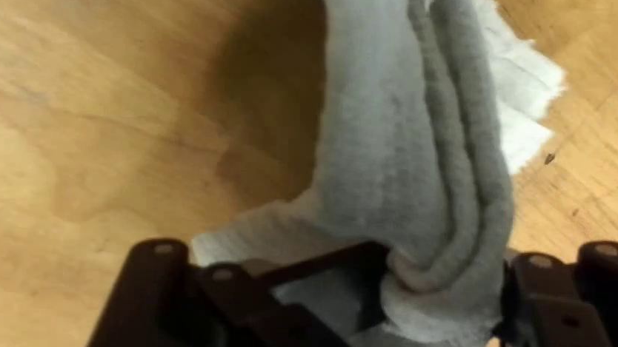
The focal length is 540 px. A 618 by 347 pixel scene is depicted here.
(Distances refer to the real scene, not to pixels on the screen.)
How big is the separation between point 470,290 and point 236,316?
2.17 inches

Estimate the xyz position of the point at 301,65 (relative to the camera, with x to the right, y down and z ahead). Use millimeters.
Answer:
(-3, -44, 222)

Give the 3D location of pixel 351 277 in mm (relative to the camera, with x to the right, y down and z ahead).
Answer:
(10, 24, 128)

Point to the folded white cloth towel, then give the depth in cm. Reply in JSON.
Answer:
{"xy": [384, 119], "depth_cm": 13.4}

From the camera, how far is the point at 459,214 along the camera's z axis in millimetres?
139

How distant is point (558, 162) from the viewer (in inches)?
11.14

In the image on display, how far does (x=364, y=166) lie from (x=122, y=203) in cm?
13.4

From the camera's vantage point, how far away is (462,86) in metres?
0.142

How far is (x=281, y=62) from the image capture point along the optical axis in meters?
0.219

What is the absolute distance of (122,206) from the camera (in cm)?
23.1

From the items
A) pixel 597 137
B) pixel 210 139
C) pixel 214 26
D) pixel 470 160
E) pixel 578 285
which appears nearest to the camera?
pixel 578 285

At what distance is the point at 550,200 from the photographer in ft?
0.962

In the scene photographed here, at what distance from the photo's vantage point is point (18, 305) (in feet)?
0.792

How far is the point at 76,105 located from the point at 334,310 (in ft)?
0.450

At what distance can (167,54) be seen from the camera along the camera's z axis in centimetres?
20.5

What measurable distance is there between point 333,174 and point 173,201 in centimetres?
11.9

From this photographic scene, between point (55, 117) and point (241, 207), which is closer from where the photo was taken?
point (55, 117)

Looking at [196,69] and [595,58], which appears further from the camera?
[595,58]
